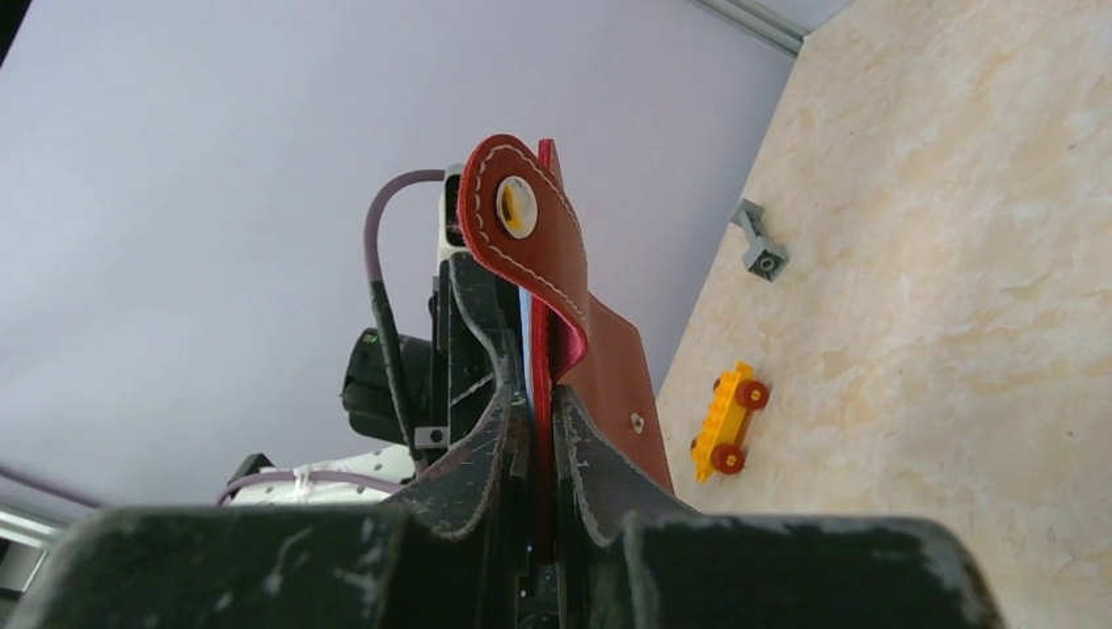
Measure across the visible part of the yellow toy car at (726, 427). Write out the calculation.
True size ~ 11.4 cm
Endpoints: (707, 479), (750, 366)
Size in pixels = sqrt((750 - 707)**2 + (479 - 366)**2) = 121 px
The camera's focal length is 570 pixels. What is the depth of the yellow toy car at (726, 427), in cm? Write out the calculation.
Depth = focal length * true size / size in pixels = 570 * 11.4 / 121 = 53.7 cm
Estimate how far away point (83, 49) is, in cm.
69.9
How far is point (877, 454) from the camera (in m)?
0.377
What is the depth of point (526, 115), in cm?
79.0
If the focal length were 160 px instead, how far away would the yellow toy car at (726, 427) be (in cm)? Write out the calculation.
Depth = focal length * true size / size in pixels = 160 * 11.4 / 121 = 15.1 cm
